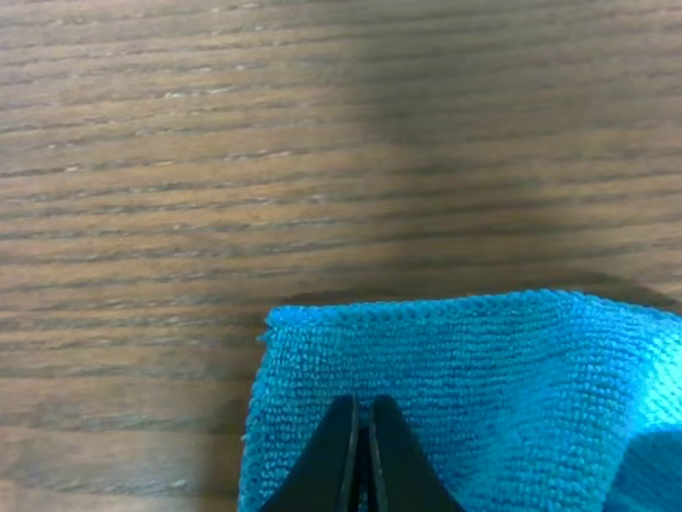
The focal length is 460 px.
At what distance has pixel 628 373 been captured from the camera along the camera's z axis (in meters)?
0.087

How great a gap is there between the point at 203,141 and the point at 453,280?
0.229 feet

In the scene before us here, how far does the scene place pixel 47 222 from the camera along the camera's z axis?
4.43 inches

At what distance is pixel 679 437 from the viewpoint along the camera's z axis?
88mm

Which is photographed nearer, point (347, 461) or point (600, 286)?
point (347, 461)

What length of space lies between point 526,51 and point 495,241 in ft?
0.172

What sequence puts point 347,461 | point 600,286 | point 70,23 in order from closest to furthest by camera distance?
1. point 347,461
2. point 600,286
3. point 70,23

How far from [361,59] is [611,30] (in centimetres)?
6.7

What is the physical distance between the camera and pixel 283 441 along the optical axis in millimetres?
96

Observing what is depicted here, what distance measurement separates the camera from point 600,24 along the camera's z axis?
0.119 m

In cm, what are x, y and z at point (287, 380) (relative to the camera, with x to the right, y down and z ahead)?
(-1.1, 2.6, 9.8)

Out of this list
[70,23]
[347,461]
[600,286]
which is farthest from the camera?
[70,23]

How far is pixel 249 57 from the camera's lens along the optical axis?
0.121 meters

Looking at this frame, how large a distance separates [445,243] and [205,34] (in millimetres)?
83

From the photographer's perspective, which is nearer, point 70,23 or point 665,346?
point 665,346

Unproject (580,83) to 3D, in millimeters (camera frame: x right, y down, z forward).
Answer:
(62, -44, 115)

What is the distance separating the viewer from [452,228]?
10.8cm

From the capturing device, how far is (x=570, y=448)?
0.085 meters

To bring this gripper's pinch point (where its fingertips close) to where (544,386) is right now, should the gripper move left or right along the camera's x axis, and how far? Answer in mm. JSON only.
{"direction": "right", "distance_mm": 38}

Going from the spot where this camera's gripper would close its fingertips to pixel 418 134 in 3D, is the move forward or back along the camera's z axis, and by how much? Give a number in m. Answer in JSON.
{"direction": "forward", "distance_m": 0.019}

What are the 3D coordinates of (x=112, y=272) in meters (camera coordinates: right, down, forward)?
(-0.053, 0.004, 0.109)

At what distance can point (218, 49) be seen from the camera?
0.399 feet

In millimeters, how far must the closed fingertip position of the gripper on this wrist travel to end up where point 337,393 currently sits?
7

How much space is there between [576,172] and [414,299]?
51mm

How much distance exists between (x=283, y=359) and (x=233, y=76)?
73 mm

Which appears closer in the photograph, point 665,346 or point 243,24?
point 665,346

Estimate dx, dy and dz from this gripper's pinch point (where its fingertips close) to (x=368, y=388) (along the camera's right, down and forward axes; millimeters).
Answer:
(3, -6, 2)
